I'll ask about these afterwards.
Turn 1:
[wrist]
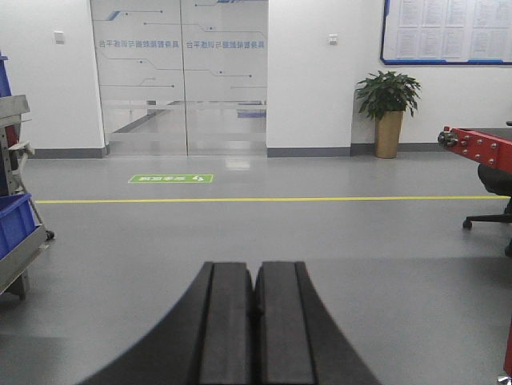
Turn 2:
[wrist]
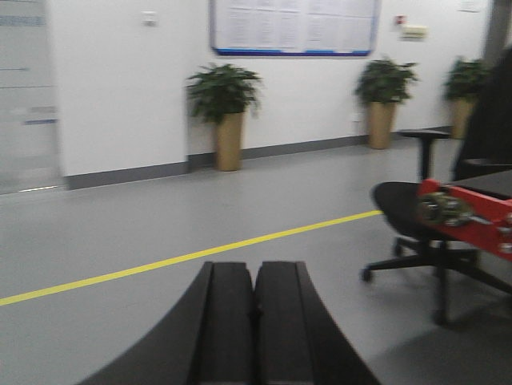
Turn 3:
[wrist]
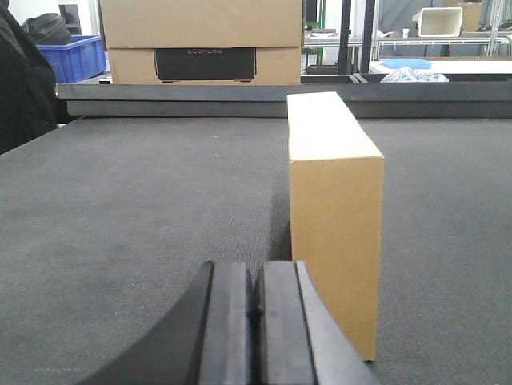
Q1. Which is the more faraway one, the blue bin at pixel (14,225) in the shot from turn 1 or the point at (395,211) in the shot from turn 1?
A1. the point at (395,211) in the shot from turn 1

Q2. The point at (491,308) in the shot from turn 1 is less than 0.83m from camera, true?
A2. no

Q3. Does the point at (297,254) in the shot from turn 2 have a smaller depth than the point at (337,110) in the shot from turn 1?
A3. yes

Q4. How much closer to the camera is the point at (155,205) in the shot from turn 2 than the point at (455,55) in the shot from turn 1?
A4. 1.57m

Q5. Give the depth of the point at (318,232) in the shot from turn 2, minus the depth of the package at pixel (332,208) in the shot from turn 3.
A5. 2.10m

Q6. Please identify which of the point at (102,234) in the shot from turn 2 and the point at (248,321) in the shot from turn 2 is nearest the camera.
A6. the point at (248,321) in the shot from turn 2

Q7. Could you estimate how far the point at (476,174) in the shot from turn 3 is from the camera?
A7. approximately 0.60m

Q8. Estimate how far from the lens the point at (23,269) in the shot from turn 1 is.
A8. approximately 1.58m

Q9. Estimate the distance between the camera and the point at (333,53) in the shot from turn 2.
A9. approximately 3.67m

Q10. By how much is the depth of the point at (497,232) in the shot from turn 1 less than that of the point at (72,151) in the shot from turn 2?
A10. 0.78m

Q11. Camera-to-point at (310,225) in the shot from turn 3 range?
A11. approximately 0.24m

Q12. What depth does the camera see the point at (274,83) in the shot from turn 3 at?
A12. approximately 0.95m

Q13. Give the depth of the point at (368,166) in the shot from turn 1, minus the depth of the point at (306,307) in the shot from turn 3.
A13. 3.85m

